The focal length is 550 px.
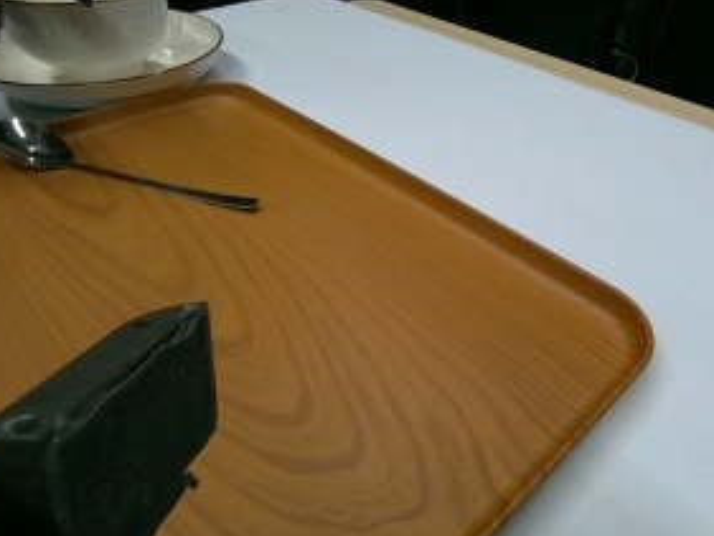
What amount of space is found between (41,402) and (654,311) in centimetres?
26.2

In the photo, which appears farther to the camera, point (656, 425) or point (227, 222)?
point (227, 222)

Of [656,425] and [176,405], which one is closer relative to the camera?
[176,405]

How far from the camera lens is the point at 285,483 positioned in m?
0.196

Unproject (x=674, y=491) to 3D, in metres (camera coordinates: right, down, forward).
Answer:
(0.115, 0.081, 0.185)

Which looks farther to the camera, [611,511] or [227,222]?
[227,222]

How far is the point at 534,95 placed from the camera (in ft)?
1.470

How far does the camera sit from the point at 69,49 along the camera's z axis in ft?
1.390

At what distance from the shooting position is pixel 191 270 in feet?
0.942

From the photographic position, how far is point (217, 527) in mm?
186

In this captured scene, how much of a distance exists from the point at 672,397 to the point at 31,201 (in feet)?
1.159

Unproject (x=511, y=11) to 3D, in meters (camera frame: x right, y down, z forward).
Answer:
(0.425, -0.702, 1.478)

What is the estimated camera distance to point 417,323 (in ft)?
0.823

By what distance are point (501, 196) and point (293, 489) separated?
0.712ft

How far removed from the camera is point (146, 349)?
0.075 m

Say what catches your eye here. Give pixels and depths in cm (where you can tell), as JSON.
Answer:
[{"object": "tray", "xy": [265, 356], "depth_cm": 24.1}, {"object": "white cup", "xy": [92, 24], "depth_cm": 41.3}, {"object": "spoon", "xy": [29, 146], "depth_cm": 36.9}, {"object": "saucer", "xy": [189, 44]}]

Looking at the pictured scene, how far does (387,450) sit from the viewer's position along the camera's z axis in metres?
0.203

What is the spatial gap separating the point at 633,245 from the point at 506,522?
0.182m
